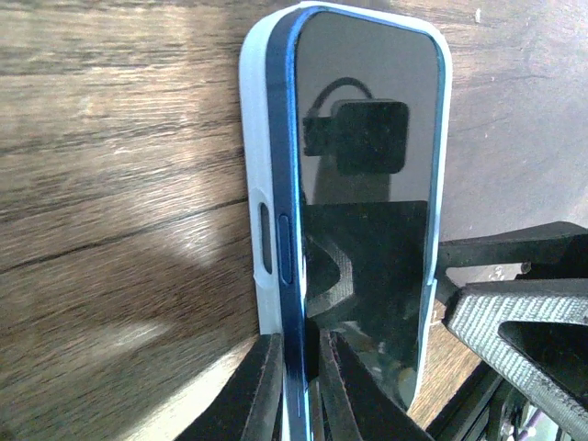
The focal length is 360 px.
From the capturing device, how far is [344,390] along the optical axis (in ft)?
0.203

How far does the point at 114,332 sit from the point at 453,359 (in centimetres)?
21.1

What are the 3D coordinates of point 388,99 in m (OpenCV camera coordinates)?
(0.024, -0.033, 0.097)

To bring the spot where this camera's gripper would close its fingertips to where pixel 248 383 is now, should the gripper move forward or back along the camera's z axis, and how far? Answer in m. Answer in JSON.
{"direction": "back", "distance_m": 0.030}

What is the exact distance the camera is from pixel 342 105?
3.34 inches

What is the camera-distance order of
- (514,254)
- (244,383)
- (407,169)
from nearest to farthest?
(244,383) < (407,169) < (514,254)

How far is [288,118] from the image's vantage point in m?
0.075

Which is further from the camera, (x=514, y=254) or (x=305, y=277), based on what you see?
(x=514, y=254)

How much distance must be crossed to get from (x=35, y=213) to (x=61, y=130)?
0.015m

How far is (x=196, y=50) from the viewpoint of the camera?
7.6 cm

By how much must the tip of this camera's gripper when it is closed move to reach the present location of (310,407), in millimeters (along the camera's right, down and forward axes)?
(3, 14, 0)

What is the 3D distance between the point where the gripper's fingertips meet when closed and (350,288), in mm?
23

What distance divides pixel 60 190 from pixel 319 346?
0.220ft

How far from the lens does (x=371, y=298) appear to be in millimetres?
110

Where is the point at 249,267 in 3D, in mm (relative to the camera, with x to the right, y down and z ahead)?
(-13, 12, 99)

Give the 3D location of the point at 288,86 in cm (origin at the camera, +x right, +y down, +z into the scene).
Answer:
(-0.2, -2.8, 7.4)

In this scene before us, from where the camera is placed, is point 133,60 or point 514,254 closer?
point 133,60

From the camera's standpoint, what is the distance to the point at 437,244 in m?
0.143

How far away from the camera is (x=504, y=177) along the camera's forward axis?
0.218 metres

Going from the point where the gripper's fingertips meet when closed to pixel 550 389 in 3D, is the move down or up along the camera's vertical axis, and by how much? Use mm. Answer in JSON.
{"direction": "down", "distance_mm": 18}

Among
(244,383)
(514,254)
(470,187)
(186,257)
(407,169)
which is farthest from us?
(470,187)

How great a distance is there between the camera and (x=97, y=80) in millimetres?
65

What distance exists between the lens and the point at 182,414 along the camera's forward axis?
94mm

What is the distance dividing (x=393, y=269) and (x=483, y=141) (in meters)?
0.112

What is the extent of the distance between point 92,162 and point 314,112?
0.046 metres

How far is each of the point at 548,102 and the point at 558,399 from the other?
21.1 cm

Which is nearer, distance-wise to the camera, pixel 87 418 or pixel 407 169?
pixel 87 418
